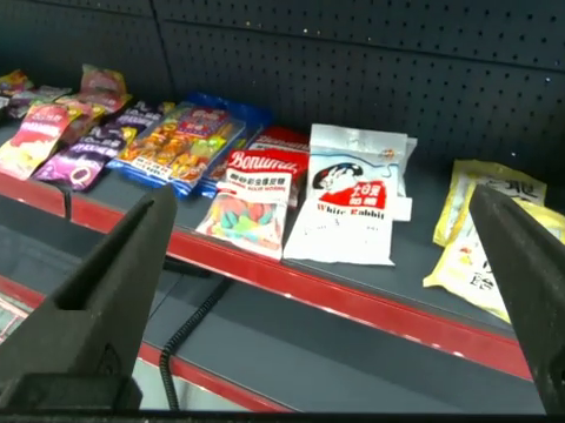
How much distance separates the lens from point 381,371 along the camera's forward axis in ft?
2.59

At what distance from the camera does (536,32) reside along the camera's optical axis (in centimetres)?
47.0

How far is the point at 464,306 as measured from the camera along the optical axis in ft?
1.44

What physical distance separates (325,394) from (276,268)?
40.9 centimetres

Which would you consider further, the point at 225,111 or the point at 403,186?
the point at 225,111

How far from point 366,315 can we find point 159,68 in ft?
1.98

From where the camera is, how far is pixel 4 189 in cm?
68.0

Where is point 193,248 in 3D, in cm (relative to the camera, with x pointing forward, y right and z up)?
(54.6, -12.4, -5.2)

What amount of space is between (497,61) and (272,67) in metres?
0.34

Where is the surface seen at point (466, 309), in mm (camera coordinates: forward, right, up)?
(436, 211, -113)

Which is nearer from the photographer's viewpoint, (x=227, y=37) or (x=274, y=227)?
(x=274, y=227)

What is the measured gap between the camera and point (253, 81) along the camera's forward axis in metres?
0.68

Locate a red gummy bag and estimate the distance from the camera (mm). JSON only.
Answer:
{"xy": [252, 201], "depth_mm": 544}

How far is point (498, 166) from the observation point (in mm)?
594

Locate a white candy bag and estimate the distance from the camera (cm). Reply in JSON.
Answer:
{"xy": [347, 193], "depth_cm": 52.5}

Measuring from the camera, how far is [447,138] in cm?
60.8

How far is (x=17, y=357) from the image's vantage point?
69 mm

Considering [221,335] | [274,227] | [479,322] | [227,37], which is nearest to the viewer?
[479,322]

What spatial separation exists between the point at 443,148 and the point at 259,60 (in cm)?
33.8
